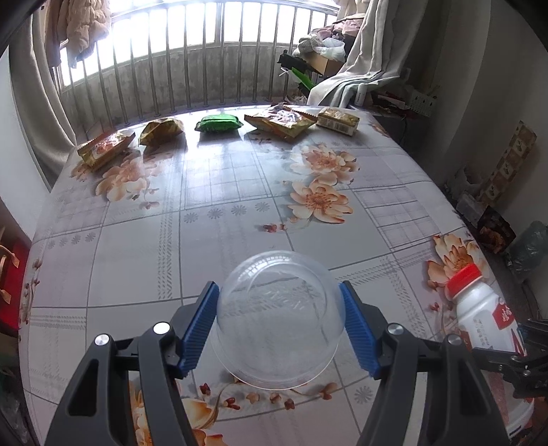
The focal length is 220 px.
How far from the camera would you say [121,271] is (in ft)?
0.520

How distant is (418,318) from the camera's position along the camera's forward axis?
0.150m

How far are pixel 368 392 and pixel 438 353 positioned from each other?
0.325 feet

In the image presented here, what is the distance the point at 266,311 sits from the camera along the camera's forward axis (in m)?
0.087

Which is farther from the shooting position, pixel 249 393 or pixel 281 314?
pixel 249 393

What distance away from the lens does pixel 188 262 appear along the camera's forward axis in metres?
0.174

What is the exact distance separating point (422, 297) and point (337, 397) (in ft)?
0.397

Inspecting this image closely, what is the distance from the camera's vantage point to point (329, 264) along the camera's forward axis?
0.183 m

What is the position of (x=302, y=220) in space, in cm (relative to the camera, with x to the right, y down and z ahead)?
(2.8, -0.3, 21.5)

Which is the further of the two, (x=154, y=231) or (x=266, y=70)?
(x=266, y=70)

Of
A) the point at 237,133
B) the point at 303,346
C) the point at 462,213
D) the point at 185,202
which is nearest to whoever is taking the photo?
the point at 303,346

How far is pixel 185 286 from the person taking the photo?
159 millimetres

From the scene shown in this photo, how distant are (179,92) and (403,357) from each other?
203.4cm

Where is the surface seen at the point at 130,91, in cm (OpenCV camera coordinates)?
(-119.6, -111.6, 128.7)

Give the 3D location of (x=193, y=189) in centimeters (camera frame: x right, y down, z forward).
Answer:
(-9.1, -3.8, 23.4)

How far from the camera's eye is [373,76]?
75.0 centimetres

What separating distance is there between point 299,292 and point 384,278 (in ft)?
0.414

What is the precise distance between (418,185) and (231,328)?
1.089 feet

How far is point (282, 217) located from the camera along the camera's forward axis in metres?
0.214

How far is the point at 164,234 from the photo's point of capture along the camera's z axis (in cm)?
19.0

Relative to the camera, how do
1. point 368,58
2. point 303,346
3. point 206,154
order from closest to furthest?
1. point 303,346
2. point 206,154
3. point 368,58

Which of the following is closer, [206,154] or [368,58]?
[206,154]

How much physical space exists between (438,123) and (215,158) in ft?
4.145
